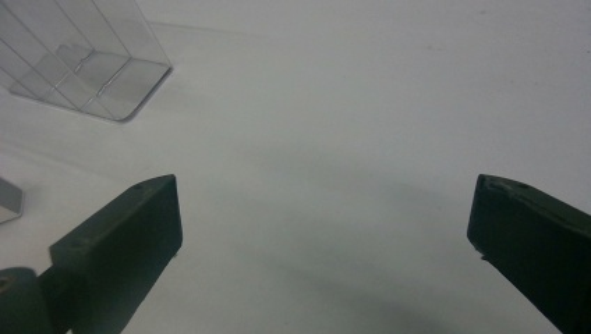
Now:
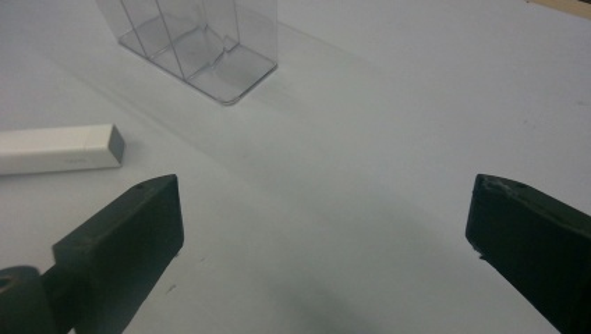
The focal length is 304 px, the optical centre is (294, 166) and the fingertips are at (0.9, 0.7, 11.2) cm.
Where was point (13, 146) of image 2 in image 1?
out of view
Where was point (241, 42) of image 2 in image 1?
[133, 55]
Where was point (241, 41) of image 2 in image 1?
[132, 54]
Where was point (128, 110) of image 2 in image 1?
[24, 156]
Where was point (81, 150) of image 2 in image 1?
out of view
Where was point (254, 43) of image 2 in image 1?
[144, 53]
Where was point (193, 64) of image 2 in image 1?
[86, 92]
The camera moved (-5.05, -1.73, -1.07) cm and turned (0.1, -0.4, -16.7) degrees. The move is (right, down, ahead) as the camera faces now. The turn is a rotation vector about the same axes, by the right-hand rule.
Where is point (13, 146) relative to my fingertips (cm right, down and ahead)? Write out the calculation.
In image 1: out of view, so can't triangulate
Estimated depth ≈ 16.1 cm
Right of the camera ≈ -15.1 cm
Down from the camera ≈ -1.1 cm
Offset = (right, down, depth) − fingertips = (-15.1, -1.1, 16.1) − (0.9, 0.7, 11.2) = (-16.0, -1.8, 4.9) cm
Between the fingers? no
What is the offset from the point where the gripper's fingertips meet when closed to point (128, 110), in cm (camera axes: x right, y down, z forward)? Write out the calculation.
In image 1: (24, 156)
Lens distortion: small
Without the rotation = (24, 156) rotated by (-0.1, 0.4, 16.7) degrees = (42, 80)
Parallax in x = 42 − 128 = -86 px
Pixels from centre = 42 − 294 = -252 px
Depth = (focal length × move right − pixels from centre × move ahead) / parallax = (304 × (-5.05) − (-252) × (-1.07)) / (-86) = (-1535.2 − 269.64) / (-86) = -1804.84 / (-86) = 21.0 cm
Right of the camera = (x − centre x) × depth / focal length = (128 − 294) × 21.0 / 304 = -11.5 cm
Down from the camera = (y − centre y) × depth / focal length = (110 − 166) × 21.0 / 304 = -3.9 cm
Offset = (right, down, depth) − fingertips = (-11.5, -3.9, 21.0) − (0.9, 0.7, 11.2) = (-12.4, -4.6, 9.8) cm
Between the fingers? no
